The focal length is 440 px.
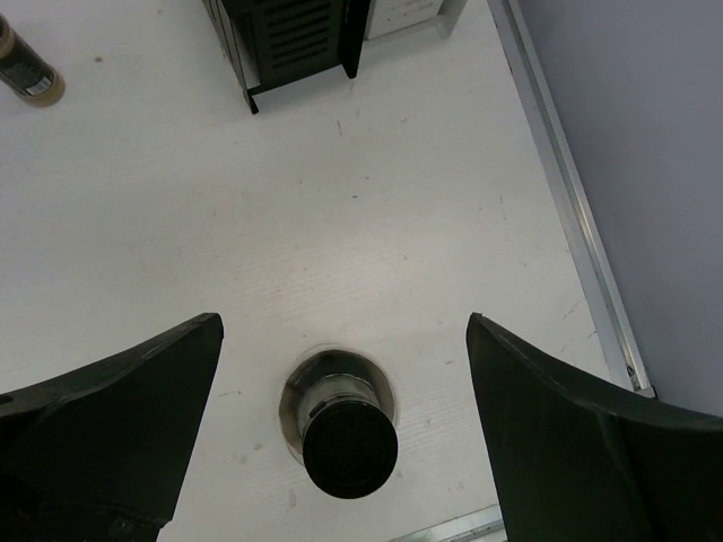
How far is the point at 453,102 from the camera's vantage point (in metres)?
0.434

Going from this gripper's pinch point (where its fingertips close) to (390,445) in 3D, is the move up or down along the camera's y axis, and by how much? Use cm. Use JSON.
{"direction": "down", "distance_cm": 3.8}

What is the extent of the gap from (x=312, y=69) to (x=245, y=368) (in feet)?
0.904

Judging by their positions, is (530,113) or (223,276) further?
(530,113)

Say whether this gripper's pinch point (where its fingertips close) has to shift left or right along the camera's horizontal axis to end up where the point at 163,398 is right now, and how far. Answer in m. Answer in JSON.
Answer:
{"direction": "left", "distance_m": 0.043}

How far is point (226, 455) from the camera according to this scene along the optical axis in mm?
367

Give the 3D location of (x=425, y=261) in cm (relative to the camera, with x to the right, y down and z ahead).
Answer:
(5.8, -1.5, 40.9)

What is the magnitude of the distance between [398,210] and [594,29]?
0.831 ft

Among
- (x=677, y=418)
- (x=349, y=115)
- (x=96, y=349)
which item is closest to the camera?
(x=677, y=418)

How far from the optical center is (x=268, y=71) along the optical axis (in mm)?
373

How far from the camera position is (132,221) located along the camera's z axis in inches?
15.16

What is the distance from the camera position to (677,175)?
0.369m

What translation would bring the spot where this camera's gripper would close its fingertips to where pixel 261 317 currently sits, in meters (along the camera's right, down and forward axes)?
(-0.081, 0.019, 0.236)

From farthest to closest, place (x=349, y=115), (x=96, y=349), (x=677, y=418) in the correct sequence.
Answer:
(x=349, y=115) > (x=96, y=349) > (x=677, y=418)

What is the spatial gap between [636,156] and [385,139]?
0.231 meters

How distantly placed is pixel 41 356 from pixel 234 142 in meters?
0.244

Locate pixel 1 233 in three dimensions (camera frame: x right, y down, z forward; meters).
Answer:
(-0.306, -0.038, 0.372)

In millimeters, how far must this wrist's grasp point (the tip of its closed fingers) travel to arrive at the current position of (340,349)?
245

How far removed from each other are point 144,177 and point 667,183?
0.459 metres

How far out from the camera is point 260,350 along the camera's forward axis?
15.03 inches

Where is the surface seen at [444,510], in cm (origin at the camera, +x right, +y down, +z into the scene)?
(7.1, 20.2, 37.9)

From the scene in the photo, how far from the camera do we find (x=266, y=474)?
0.368 m

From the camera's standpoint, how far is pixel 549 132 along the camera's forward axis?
45.0cm

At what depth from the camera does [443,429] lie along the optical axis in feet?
1.277

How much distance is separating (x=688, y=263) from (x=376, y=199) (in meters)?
0.278

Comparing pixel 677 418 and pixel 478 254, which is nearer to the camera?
pixel 677 418

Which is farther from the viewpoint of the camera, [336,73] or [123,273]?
[336,73]
